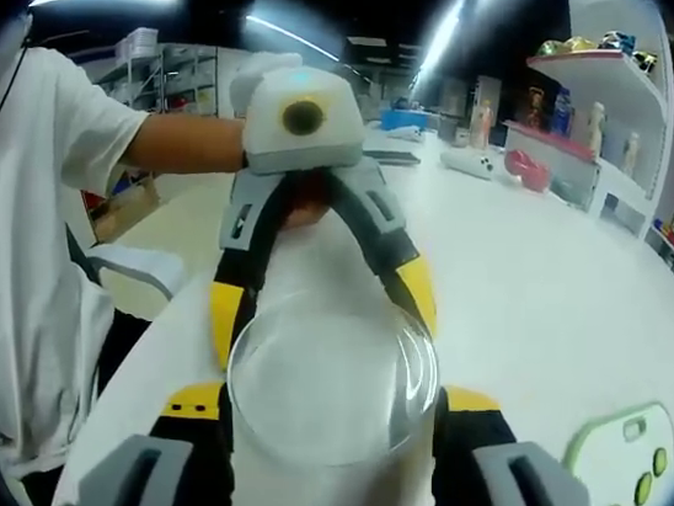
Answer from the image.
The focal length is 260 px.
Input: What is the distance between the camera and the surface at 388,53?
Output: Approximately 186.4in.
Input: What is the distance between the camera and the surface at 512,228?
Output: Approximately 11.6in.
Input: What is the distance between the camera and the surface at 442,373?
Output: Approximately 5.1in.
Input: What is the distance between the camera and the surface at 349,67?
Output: Approximately 198.1in.
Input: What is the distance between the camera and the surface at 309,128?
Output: Approximately 5.3in.
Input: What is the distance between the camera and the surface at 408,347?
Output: Approximately 5.4in.
